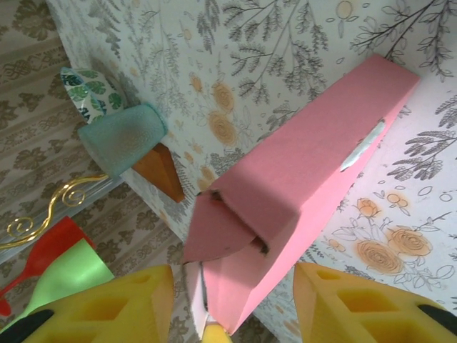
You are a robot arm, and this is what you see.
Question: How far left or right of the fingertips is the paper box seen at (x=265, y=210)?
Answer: 1.1 cm right.

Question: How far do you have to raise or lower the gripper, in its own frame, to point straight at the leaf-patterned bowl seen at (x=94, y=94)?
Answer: 0.6 cm up.

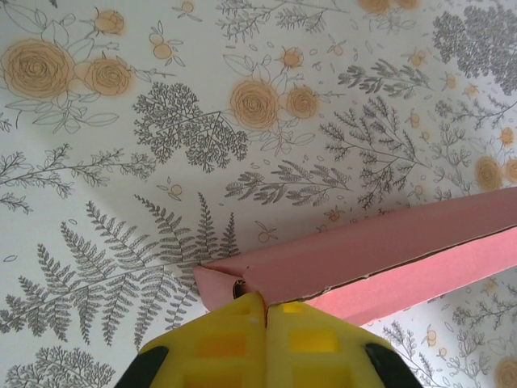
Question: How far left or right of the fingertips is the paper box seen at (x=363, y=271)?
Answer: 3.3 cm right.

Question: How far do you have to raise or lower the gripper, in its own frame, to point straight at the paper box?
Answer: 0.2 cm up.

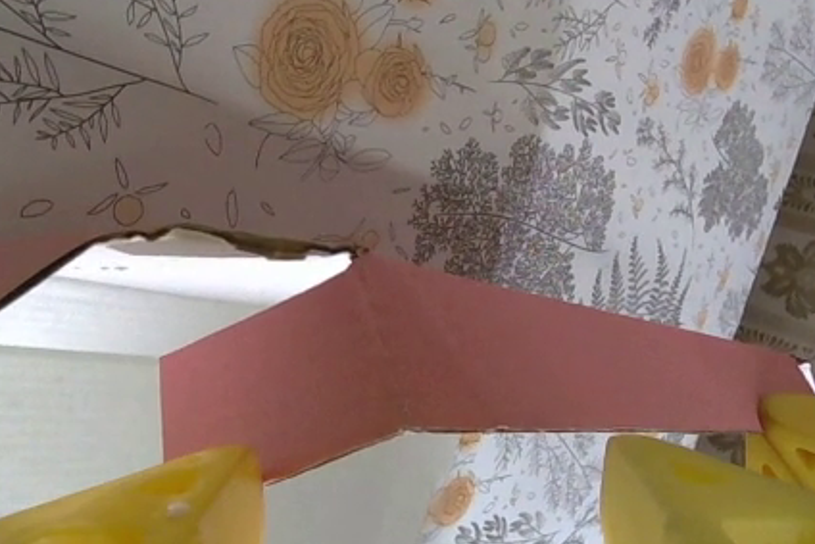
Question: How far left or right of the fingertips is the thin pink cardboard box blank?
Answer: 0.6 cm left.

